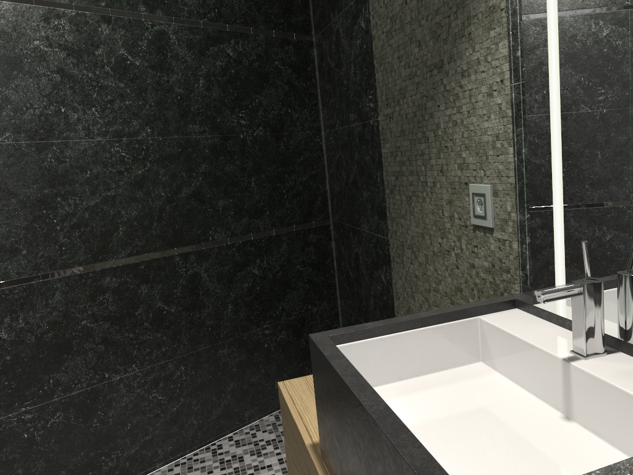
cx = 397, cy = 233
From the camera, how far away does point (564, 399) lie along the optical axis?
1136 mm

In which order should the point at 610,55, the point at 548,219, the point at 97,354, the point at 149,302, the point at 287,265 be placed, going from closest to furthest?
the point at 610,55, the point at 548,219, the point at 97,354, the point at 149,302, the point at 287,265

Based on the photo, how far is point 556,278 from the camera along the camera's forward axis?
4.31ft

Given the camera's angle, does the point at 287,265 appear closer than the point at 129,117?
No

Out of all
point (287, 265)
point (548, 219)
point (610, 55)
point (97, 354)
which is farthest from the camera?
point (287, 265)

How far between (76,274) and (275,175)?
1156 mm

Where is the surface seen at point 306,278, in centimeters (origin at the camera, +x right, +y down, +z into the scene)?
(-56, 28, 334)

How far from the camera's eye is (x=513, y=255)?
1549 millimetres

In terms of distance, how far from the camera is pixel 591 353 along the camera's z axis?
3.68 ft

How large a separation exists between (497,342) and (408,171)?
100cm

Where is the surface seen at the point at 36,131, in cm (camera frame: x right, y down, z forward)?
(-150, -42, 224)

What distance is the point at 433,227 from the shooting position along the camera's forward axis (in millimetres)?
2034

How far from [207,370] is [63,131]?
4.45 feet

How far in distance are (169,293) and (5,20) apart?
1334 mm

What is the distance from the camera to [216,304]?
2.89 metres

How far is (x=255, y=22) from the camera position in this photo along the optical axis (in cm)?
299

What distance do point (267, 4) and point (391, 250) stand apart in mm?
1636

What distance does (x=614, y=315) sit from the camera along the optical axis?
1.14 m

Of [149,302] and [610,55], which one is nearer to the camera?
[610,55]

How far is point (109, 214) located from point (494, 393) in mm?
2005

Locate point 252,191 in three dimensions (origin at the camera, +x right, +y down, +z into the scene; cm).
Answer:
(-81, -24, 302)

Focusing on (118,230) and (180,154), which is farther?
(180,154)

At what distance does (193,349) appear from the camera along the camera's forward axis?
280 cm
